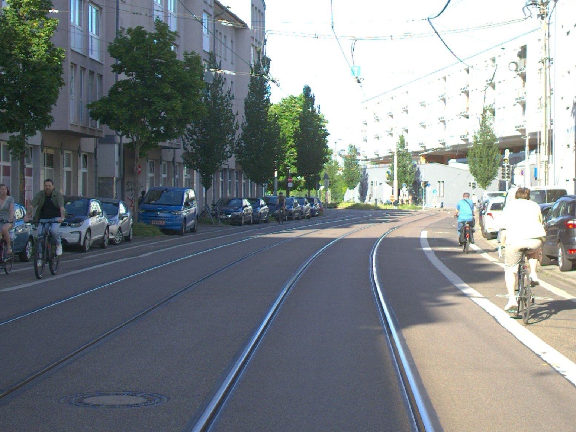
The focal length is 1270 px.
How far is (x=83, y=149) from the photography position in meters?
51.9

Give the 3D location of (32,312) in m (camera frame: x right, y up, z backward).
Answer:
(-3.27, -1.22, -16.36)

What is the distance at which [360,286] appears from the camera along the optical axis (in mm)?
20914

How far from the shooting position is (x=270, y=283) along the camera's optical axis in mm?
21591

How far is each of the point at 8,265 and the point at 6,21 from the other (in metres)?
10.7

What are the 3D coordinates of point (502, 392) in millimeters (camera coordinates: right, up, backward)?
(1693, -1383, -10042)

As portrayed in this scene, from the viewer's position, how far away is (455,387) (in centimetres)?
1017

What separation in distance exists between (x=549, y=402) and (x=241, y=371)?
282 centimetres

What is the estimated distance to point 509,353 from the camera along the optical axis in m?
12.5

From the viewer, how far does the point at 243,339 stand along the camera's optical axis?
13361 mm

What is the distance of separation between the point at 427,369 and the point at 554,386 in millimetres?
1259

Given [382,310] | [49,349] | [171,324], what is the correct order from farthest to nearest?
[382,310], [171,324], [49,349]

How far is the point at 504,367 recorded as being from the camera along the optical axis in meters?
11.4

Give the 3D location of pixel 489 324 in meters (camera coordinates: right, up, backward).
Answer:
(2.44, -1.30, -15.41)

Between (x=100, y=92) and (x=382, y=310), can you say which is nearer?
(x=382, y=310)

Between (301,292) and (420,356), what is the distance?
7.57 metres

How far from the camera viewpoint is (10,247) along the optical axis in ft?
82.0

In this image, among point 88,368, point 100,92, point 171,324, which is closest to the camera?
point 88,368

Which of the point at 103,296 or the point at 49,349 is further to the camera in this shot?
the point at 103,296

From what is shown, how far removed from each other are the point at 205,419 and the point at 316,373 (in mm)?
2288

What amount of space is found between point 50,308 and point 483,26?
29914 millimetres

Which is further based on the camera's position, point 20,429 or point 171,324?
point 171,324

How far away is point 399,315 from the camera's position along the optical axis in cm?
1610
